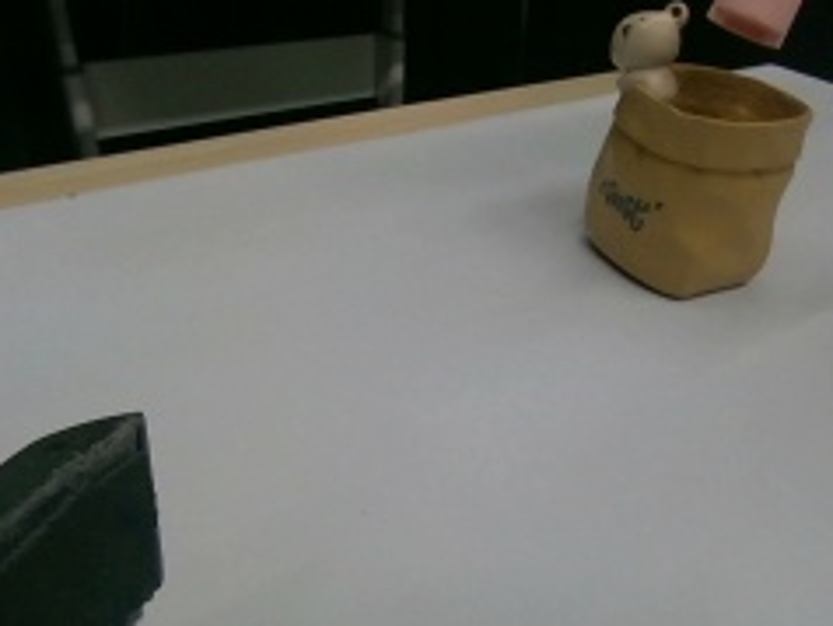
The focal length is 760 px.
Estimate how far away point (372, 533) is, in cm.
21.4
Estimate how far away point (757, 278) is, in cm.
35.0
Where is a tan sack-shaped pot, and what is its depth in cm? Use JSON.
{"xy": [691, 173], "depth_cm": 29.3}
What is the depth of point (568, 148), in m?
0.47
